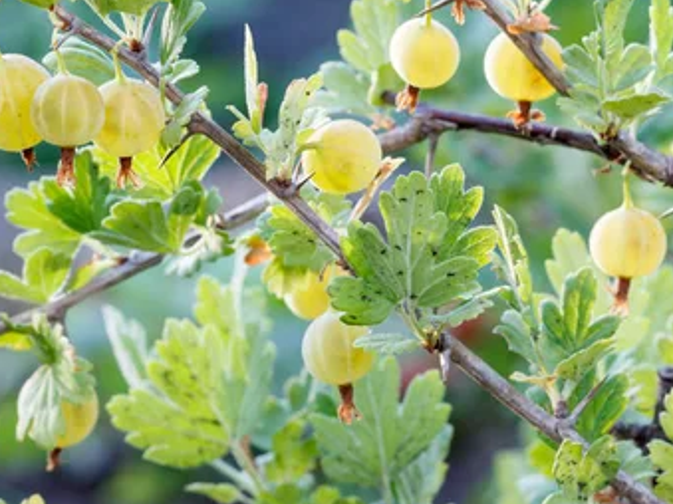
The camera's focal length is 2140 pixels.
please estimate depth for the green leaf at (x=201, y=381) -> 0.468m
what is distance of the gooseberry at (x=16, y=104) to the camera -> 0.393m
Distance from camera to the gooseberry cluster at (x=38, y=110): does it exceed 0.94m? Reply YES or NO. -> NO
Range to the surface at (x=425, y=290)? -> 0.386m
What's the camera's distance to the surface at (x=618, y=133)? -> 0.408m
Depth reading at the surface at (x=334, y=143)? -> 0.392m
